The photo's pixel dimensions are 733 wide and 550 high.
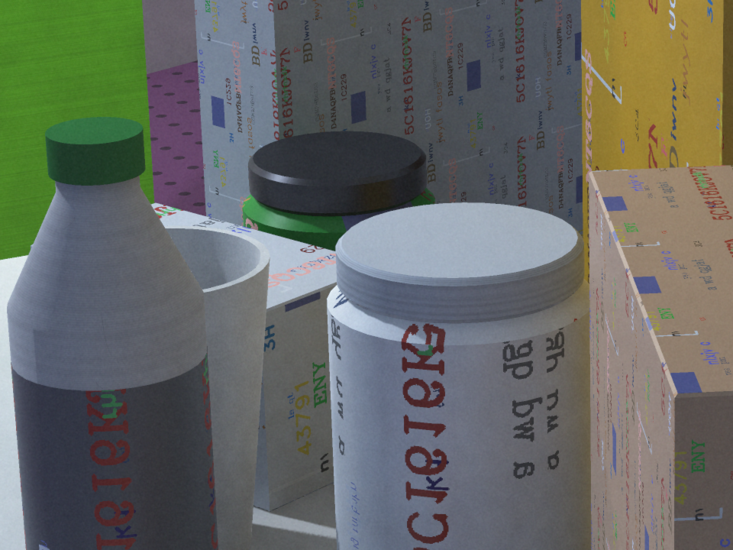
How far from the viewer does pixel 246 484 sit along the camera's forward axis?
0.98m

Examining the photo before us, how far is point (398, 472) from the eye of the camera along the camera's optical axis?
87.1cm

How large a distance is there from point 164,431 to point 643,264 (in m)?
0.20

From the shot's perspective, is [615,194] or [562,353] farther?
[562,353]

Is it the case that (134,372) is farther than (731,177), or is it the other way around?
(134,372)

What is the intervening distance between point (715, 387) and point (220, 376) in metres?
0.34

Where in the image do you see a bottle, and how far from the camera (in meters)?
(110, 360), 0.842 meters

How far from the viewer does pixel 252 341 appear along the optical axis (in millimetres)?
954

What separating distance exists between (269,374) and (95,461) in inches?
6.34

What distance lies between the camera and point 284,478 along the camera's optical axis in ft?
3.36

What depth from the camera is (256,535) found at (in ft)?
3.29

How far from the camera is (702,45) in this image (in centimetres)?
84.7

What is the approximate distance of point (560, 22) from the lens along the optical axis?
126.5 cm

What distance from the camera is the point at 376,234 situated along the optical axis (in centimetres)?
89.1

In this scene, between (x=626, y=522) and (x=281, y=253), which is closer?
(x=626, y=522)

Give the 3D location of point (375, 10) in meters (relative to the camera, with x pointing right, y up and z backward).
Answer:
(0.004, 0.113, -1.185)

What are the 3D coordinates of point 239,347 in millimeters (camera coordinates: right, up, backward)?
(-43, -25, -948)

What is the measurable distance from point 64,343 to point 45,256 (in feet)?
0.09
